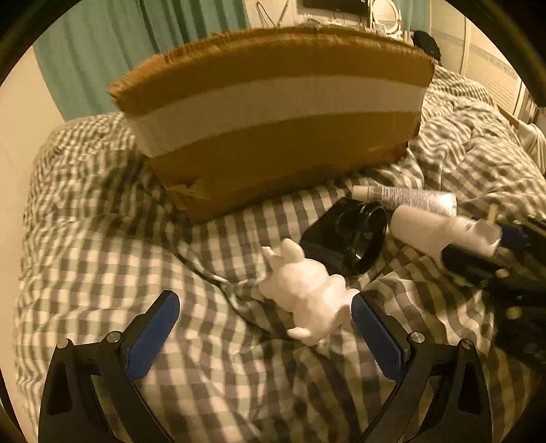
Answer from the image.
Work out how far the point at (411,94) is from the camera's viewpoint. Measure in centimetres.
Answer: Approximately 12.5 centimetres.
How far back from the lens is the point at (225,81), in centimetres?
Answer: It's about 9.0 centimetres away.
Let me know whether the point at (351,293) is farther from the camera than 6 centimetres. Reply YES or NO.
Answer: YES
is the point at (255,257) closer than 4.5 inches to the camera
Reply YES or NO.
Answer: NO
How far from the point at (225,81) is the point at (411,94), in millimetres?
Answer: Around 166 millimetres, point to point.
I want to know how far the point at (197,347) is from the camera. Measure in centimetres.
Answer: The point at (197,347) sits about 12.1 centimetres away.
